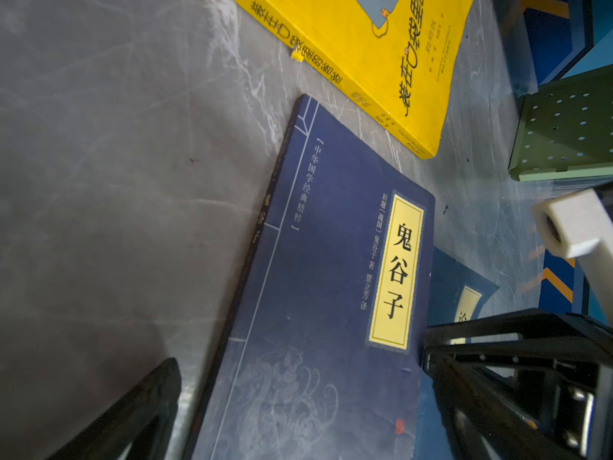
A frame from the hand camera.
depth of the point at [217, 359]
11.2 centimetres

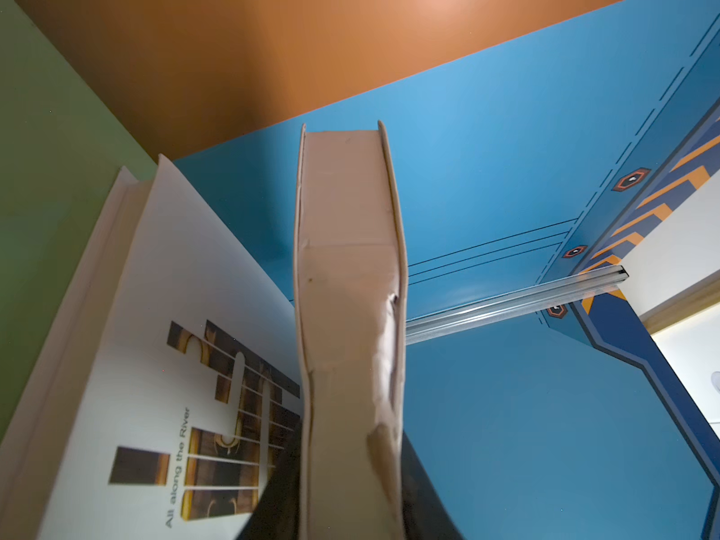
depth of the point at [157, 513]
11.1 centimetres

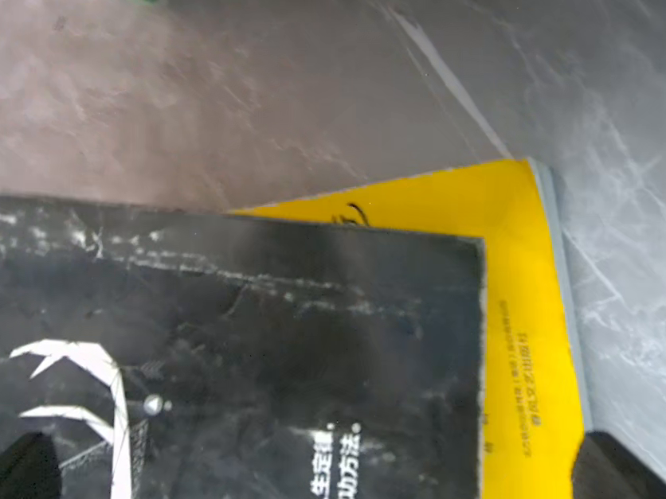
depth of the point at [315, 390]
12.8 centimetres

